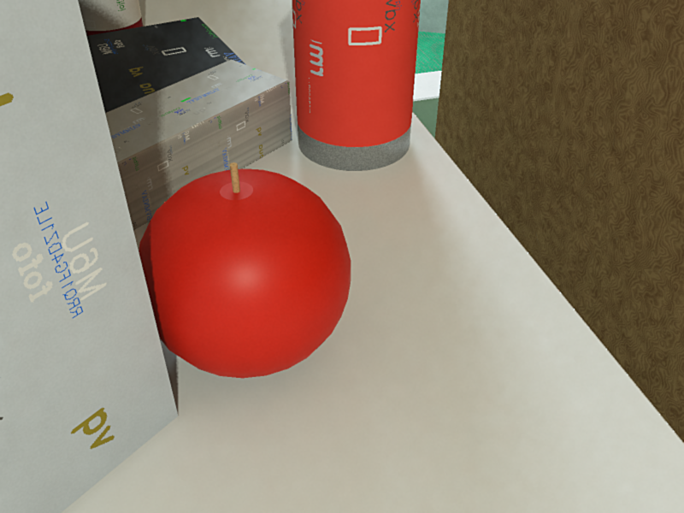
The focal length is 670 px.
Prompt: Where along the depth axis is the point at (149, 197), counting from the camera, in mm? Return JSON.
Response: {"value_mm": 326}

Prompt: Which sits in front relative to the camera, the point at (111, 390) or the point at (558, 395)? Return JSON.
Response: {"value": "point at (111, 390)"}

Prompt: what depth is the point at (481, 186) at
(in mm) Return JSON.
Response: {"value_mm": 918}

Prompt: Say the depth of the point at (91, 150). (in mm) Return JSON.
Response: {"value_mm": 167}

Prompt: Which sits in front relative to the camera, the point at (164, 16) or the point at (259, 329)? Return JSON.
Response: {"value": "point at (259, 329)"}

